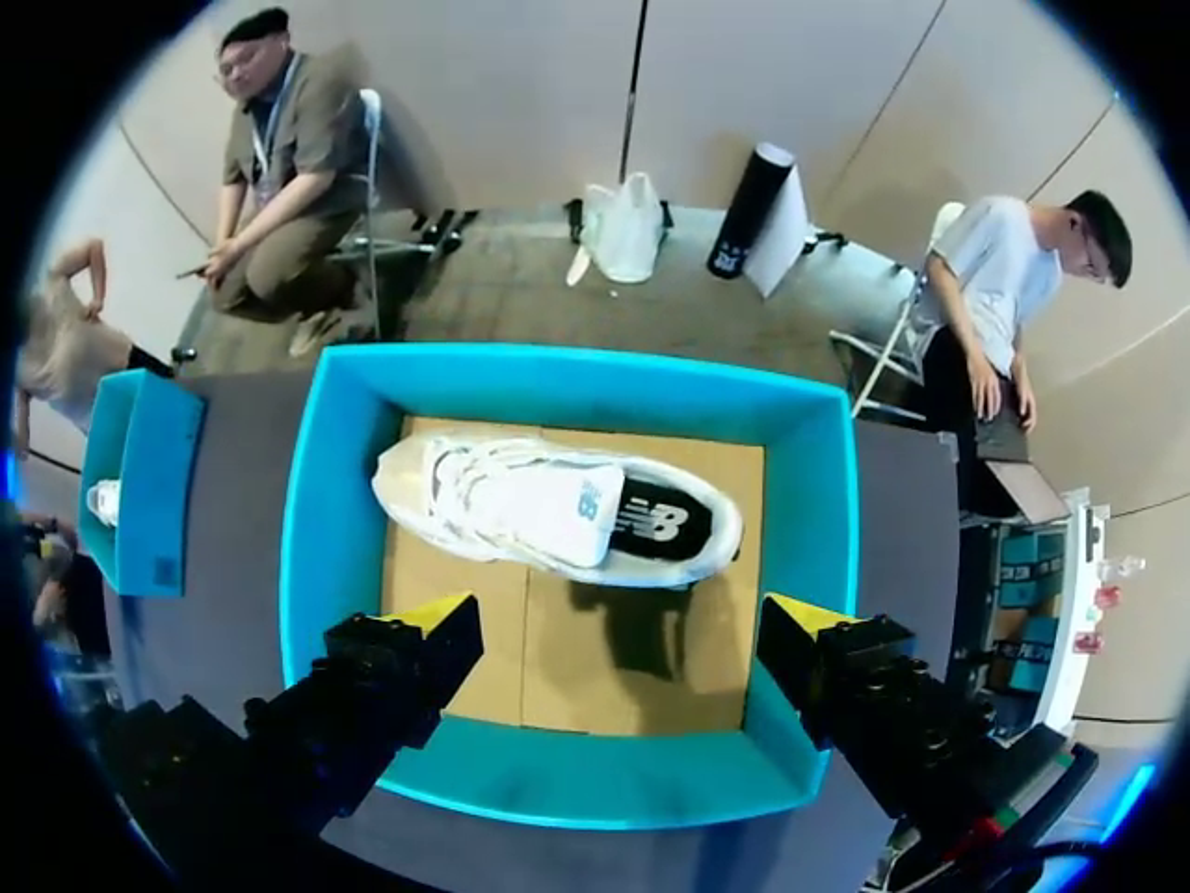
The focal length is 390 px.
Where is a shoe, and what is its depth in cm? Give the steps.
Pixel: (588, 516)
Endpoints: (545, 567), (568, 449)
Size in pixels = sqrt((568 - 545)^2 + (567 - 449)^2) = 120 px
Real size: about 7.6 cm
Distance = focal length * real size / size in pixels = 390 * 7.6 / 120 = 24.7 cm
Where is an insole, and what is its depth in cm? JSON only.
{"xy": [662, 525], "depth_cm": 29.7}
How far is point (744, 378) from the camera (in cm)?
23.2
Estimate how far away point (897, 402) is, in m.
1.271
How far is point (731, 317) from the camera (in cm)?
130.8
